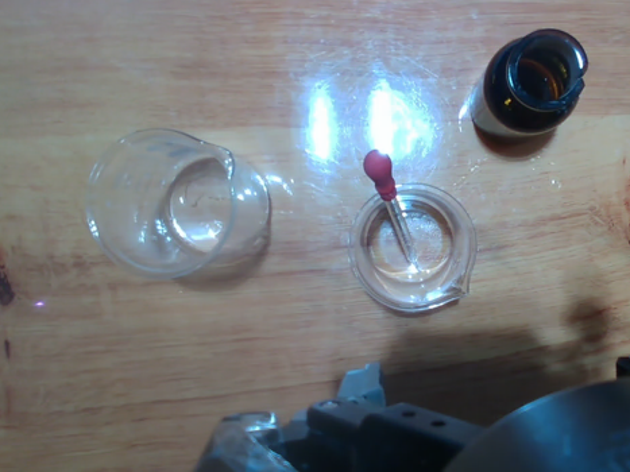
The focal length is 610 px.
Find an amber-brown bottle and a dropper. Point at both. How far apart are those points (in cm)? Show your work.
Amber-brown bottle: pixel (529, 89), depth ≈ 33.0 cm
Dropper: pixel (375, 163), depth ≈ 30.0 cm
Offset across the image ≈ 9.3 cm
Depth offset = 33.0 - 30.0 = 3.0 cm
Total distance = sqrt(offset across the image^2 + depth offset^2) = sqrt(9.3^2 + 3.0^2) = 9.8 cm
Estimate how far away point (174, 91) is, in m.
0.42
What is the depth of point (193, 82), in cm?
42.2
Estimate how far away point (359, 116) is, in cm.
42.2
